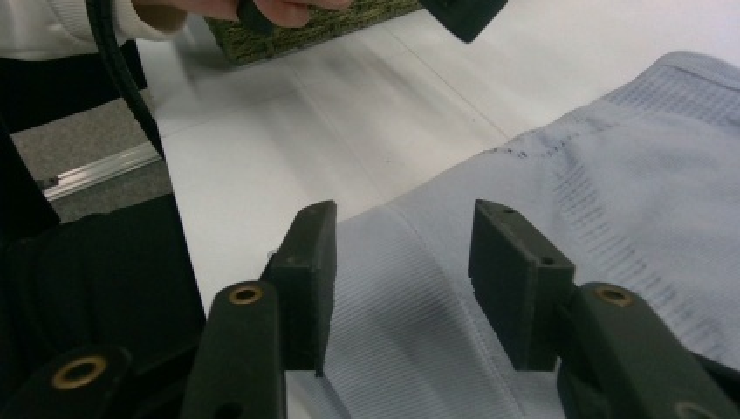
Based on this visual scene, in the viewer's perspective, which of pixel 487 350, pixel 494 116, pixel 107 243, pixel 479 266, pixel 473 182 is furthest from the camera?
pixel 107 243

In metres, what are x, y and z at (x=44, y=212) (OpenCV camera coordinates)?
(-0.360, 0.004, 0.417)

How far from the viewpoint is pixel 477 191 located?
0.177 meters

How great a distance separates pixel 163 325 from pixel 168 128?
0.142 meters

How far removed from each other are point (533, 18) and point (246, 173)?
27.5cm

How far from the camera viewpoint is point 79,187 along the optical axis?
113.4 cm

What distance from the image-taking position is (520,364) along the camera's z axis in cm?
7.8

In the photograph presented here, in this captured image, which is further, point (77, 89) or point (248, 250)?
point (77, 89)

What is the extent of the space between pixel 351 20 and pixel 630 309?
31.3 cm

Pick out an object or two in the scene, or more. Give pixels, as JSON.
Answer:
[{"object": "garment", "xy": [602, 192]}]

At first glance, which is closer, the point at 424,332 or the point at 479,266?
the point at 479,266

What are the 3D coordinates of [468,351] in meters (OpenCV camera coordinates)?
(0.037, 0.053, 0.140)

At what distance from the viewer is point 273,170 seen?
23.7cm

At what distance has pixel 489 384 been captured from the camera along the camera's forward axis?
136mm

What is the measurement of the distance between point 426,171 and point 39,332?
283mm

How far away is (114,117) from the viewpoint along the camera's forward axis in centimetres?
132.3

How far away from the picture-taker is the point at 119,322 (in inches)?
10.64

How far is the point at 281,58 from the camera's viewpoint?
308 mm
